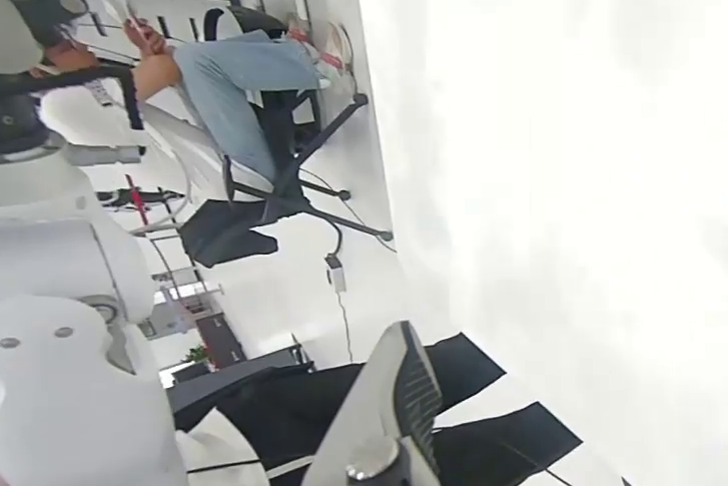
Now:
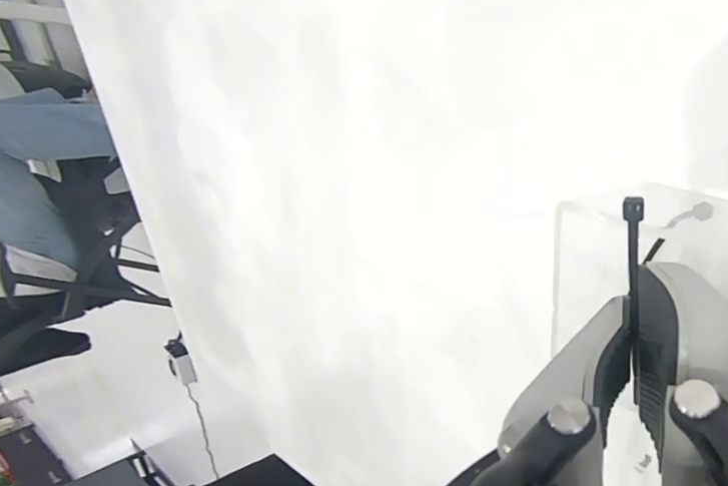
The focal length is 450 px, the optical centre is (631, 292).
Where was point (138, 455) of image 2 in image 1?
[296, 347]
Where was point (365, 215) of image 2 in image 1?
[580, 114]
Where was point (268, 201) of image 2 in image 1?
[495, 106]
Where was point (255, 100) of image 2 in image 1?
[503, 19]
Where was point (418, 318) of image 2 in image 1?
[610, 202]
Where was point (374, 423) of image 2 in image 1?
[547, 296]
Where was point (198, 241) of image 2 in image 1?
[424, 142]
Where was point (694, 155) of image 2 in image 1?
out of view
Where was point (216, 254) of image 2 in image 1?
[438, 152]
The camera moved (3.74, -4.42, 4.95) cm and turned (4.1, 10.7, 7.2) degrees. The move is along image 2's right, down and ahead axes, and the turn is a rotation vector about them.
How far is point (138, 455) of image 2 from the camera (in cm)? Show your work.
Same point in image 1: (296, 347)
Lens distortion: small
With the camera's turn undone = (296, 347) rotated by (-4.1, -10.7, -7.2) degrees = (149, 450)
Parallax in x = 149 − 138 = 11 px
Pixels from centre = 149 − 631 = -482 px
Depth = (focal length × move right − pixels from centre × move ahead) ÷ parallax = (450 × 3.74 − (-482) × 4.95) ÷ 11 = (1683 − (-2385.9)) ÷ 11 = 4068.9 ÷ 11 = 369.9 cm
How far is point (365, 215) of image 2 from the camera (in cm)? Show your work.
Same point in image 1: (580, 114)
Lens distortion: small
With the camera's turn undone = (580, 114) rotated by (-4.1, -10.7, -7.2) degrees = (474, 157)
Parallax in x = 474 − 365 = 109 px
Pixels from centre = 474 − 631 = -157 px
Depth = (focal length × move right − pixels from centre × move ahead) ÷ parallax = (450 × 3.74 − (-157) × 4.95) ÷ 109 = (1683 − (-777.15)) ÷ 109 = 2460.15 ÷ 109 = 22.6 cm
